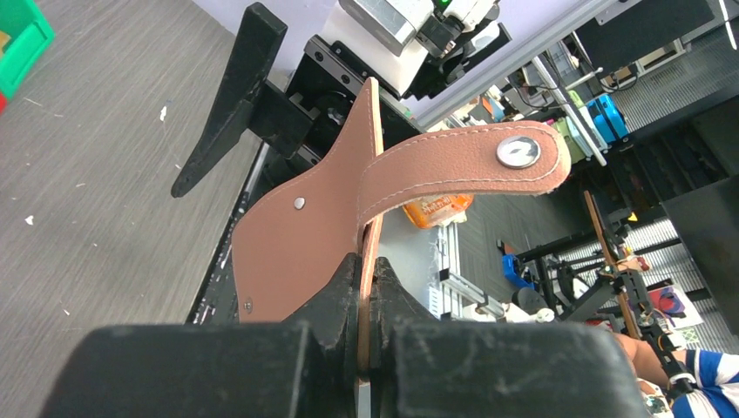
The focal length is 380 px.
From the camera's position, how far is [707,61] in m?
3.914

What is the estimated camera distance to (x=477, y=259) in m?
2.898

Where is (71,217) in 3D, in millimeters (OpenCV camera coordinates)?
(-338, 7, 422)

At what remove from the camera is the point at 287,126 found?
0.256 m

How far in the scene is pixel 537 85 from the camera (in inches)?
36.92

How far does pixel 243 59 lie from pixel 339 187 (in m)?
0.112

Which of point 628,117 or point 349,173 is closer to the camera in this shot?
point 349,173

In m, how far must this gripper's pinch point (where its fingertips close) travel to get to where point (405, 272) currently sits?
0.681

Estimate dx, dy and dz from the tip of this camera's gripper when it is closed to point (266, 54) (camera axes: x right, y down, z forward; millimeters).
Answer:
(-54, -103, 54)

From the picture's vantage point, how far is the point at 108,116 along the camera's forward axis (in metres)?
0.501

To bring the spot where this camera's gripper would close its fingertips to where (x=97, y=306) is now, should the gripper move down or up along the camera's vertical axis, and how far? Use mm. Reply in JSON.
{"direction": "down", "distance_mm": 85}

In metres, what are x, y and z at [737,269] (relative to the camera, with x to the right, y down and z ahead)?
(2.913, 0.460, 2.950)

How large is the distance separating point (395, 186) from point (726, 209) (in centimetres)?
445.9

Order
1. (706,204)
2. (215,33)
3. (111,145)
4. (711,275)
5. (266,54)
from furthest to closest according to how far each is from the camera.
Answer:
1. (706,204)
2. (711,275)
3. (215,33)
4. (111,145)
5. (266,54)

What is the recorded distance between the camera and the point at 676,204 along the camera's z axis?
3.569m

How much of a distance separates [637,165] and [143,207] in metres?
5.471

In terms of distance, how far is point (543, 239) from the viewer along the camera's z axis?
4293 mm

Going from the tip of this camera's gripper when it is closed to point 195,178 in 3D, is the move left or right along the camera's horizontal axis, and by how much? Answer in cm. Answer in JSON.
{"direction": "left", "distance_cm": 10.5}

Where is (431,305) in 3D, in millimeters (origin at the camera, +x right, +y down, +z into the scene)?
(138, 207, 831)

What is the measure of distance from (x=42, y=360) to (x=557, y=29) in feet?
2.936

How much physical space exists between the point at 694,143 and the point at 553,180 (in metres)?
5.424

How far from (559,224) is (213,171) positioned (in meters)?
5.240

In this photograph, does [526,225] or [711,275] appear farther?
[526,225]

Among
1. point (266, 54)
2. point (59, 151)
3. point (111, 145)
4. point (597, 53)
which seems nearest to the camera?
point (266, 54)

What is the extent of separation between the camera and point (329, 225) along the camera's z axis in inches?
5.82

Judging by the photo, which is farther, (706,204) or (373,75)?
(706,204)

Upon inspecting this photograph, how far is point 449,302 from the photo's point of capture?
0.887m
